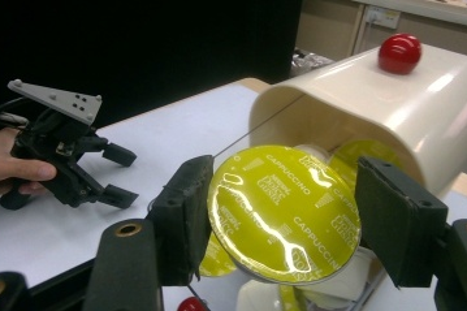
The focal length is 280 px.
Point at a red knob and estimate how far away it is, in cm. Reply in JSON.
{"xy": [400, 55], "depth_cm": 17.3}
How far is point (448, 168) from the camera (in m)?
0.15
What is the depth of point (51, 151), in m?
0.29
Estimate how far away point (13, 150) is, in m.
0.28
